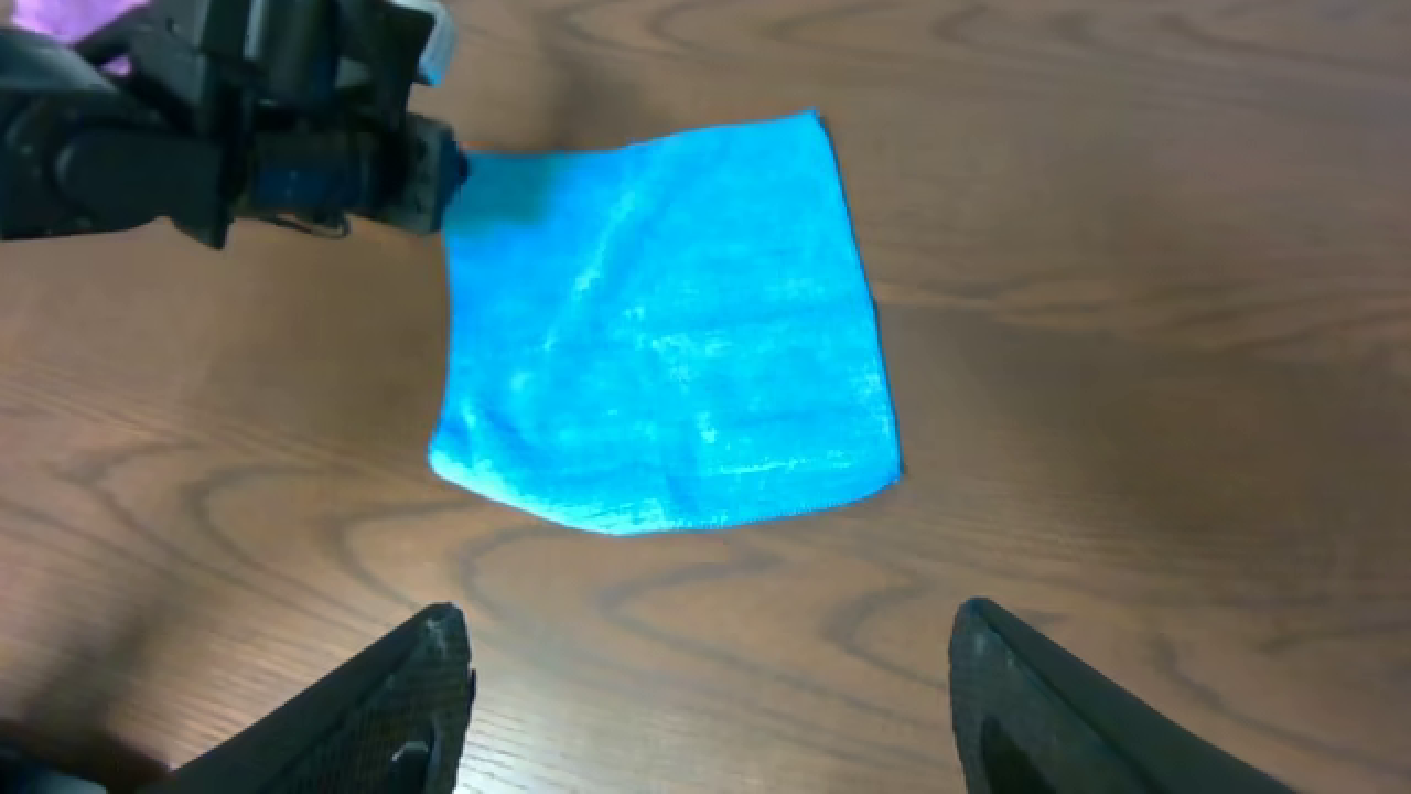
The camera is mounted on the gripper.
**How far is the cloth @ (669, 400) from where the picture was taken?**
~47.2 centimeters

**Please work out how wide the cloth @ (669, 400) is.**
~29.3 centimeters

